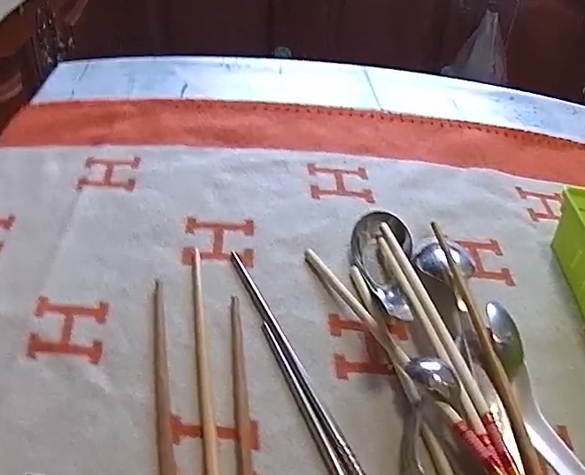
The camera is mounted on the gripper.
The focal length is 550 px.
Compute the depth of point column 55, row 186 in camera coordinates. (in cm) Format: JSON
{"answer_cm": 38.6}
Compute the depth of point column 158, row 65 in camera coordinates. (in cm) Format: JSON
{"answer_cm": 54.9}
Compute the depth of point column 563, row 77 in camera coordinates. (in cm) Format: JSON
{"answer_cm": 113.0}
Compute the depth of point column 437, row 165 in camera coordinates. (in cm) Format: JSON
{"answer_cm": 44.0}
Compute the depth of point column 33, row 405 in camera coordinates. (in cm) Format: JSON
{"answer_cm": 25.5}
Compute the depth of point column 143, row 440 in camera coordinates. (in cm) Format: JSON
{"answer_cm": 24.8}
